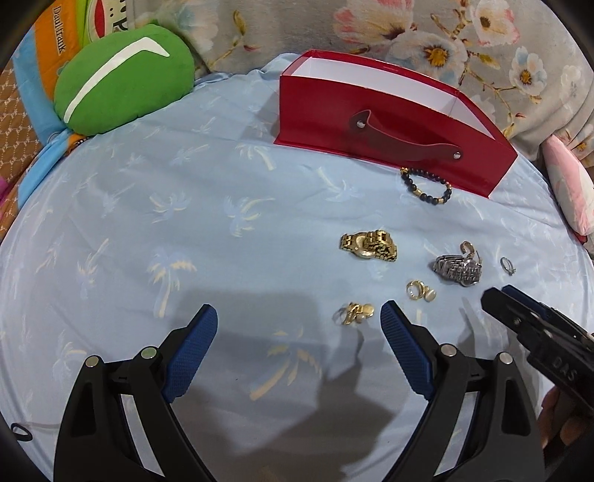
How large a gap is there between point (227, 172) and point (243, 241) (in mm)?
91

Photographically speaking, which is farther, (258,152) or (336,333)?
(258,152)

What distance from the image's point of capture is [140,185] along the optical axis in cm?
20.3

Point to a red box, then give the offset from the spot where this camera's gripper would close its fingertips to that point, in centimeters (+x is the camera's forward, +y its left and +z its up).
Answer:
(390, 122), offset (8.4, -10.4, 16.6)

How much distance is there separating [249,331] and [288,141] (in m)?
0.229

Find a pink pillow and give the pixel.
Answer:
(568,185)

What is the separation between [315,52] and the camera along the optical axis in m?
0.331

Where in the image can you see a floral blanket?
[408, 29]

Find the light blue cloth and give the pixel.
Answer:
(148,204)

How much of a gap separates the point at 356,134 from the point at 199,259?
0.214 meters

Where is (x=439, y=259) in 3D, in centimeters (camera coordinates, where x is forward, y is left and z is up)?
(16.3, -11.8, -1.5)

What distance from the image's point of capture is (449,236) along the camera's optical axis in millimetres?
191

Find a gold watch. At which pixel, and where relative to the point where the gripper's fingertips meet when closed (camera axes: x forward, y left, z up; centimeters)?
[369,245], offset (3.5, -5.4, 3.1)

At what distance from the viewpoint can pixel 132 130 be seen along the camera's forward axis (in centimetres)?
29.9

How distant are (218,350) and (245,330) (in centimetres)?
2.1

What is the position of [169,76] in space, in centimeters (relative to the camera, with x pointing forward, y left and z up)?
(34.5, 28.0, 36.0)

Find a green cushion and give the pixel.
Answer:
(123, 74)

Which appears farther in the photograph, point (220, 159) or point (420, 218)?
point (220, 159)

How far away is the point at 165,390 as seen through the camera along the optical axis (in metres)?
0.053

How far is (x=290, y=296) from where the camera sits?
0.474ft

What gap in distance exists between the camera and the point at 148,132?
286mm

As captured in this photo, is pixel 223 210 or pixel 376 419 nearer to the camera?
pixel 376 419

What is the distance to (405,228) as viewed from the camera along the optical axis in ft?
0.631
